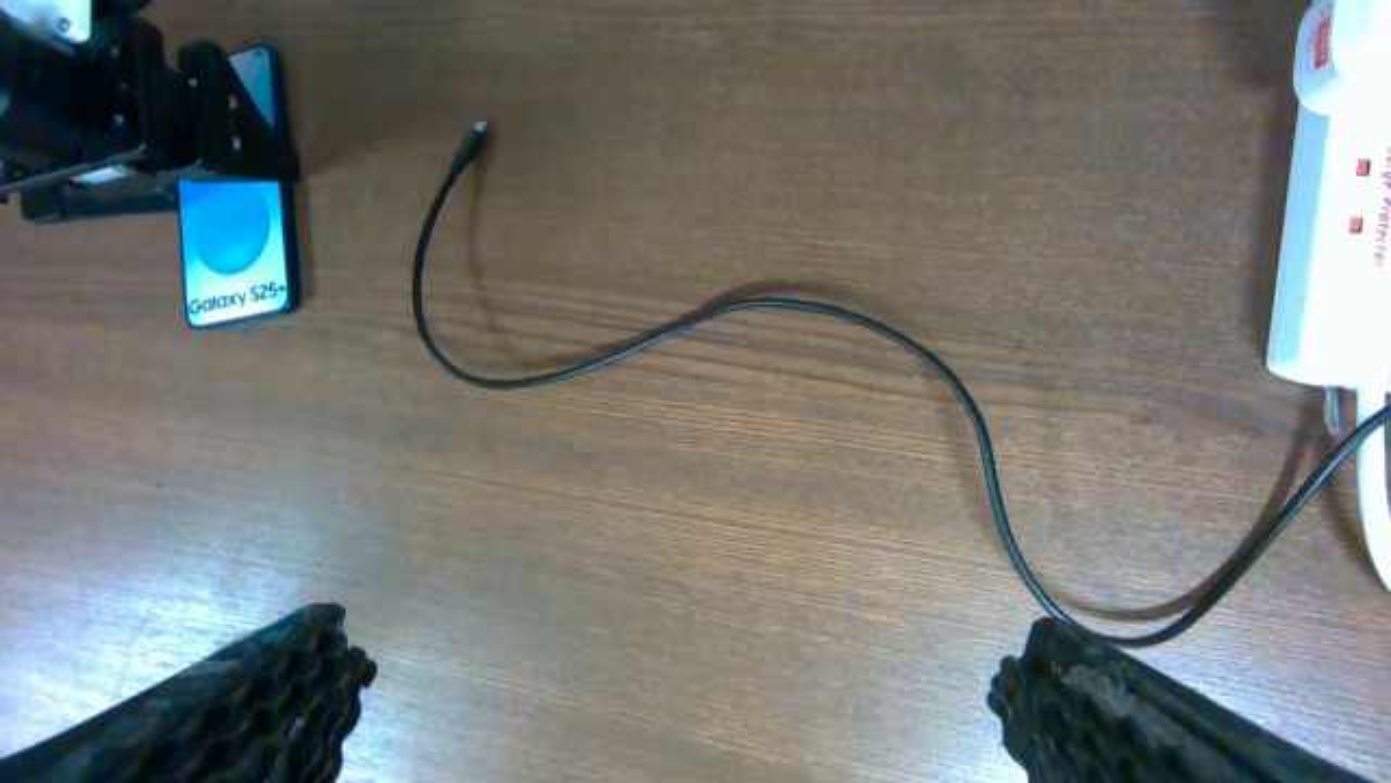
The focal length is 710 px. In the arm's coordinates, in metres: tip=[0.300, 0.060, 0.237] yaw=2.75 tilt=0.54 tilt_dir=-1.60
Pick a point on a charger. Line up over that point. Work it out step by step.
Charger: at (1331, 318)
Spot straight below the gripper: (800, 502)
Offset right in the image ≈ 0.207 m
Offset up in the image ≈ 0.078 m
Image right, in the arm's axes = (cos(yaw), sin(yaw)) = (cos(2.75), sin(2.75)) = (-0.924, 0.382)
Image up, in the arm's axes = (-sin(yaw), cos(yaw)) = (-0.382, -0.924)
Move = offset right · image right + offset up · image up = 0.207 · (-0.924, 0.382) + 0.078 · (-0.382, -0.924) = (-0.221, 0.007) m
Target = tip + move = (0.300, 0.060) + (-0.221, 0.007) = (0.079, 0.067) m
Length of the move = √((-0.221)² + 0.007²) = 0.221 m
Lined up already (within 0.02 m)? 0.221 ≥ 0.02, so no
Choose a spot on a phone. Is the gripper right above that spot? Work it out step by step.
Phone: at (233, 209)
Spot straight below the gripper: (800, 502)
Offset right in the image ≈ -0.321 m
Offset up in the image ≈ 0.159 m
Image right, in the arm's axes = (cos(yaw), sin(yaw)) = (cos(2.75), sin(2.75)) = (-0.924, 0.382)
Image up, in the arm's axes = (-sin(yaw), cos(yaw)) = (-0.382, -0.924)
Move = offset right · image right + offset up · image up = -0.321 · (-0.924, 0.382) + 0.159 · (-0.382, -0.924) = (0.236, -0.270) m
Target = tip + move = (0.300, 0.060) + (0.236, -0.270) = (0.536, -0.210) m
Length of the move = √(0.236² + (-0.270)²) = 0.359 m
Lined up (within 0.02 m)? 0.359 ≥ 0.02, so no
